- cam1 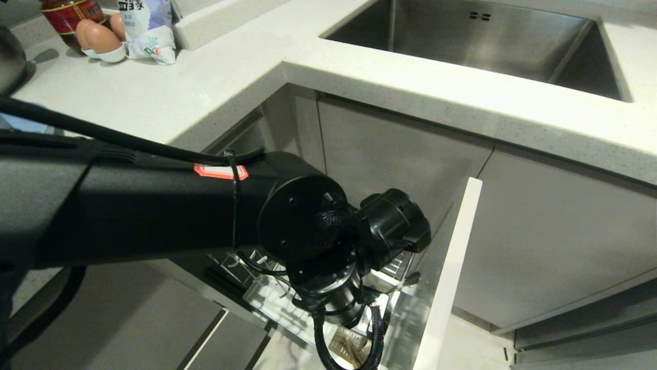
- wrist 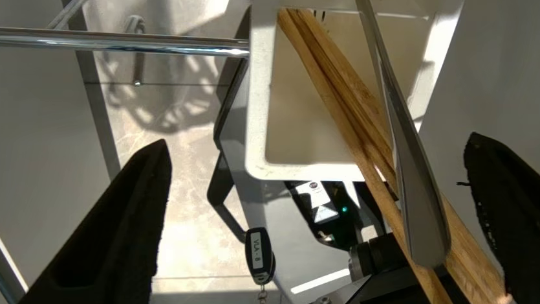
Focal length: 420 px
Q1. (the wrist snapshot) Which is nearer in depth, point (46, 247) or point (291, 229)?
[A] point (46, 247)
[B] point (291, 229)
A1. A

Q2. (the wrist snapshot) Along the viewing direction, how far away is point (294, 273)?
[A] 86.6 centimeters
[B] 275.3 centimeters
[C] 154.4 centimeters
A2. A

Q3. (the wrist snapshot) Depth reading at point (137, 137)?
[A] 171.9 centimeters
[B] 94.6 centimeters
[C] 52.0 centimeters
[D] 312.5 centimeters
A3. B

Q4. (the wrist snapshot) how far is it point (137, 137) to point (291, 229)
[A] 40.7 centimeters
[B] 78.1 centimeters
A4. A

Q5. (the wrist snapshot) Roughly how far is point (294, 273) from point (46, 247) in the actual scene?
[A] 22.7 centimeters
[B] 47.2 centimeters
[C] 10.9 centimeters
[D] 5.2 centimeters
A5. B

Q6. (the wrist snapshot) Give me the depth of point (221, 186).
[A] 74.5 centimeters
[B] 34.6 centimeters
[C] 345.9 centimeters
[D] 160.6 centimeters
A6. A

